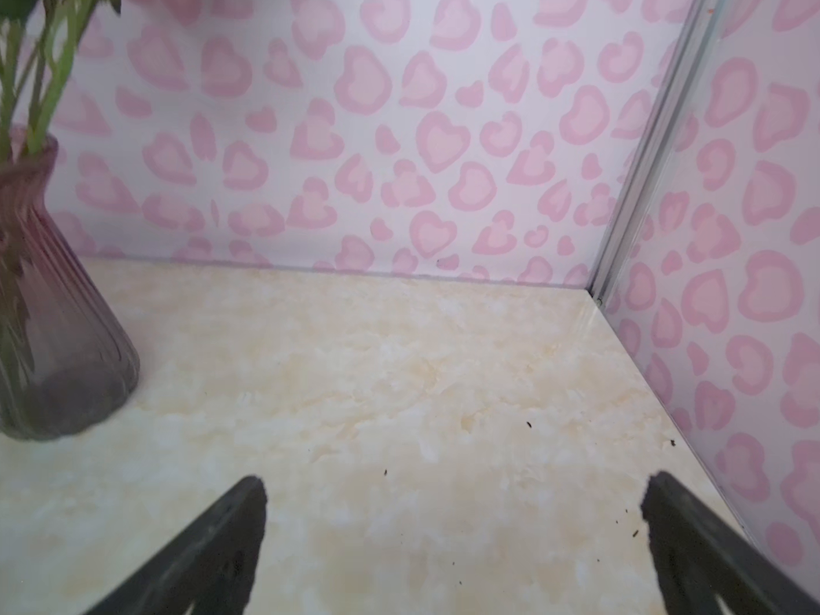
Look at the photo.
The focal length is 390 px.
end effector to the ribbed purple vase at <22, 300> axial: 17 cm
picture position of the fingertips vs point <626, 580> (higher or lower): higher
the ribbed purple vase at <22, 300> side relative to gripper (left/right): left
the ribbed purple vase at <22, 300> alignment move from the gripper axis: left 29 cm, down 5 cm
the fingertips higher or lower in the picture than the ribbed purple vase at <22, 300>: lower
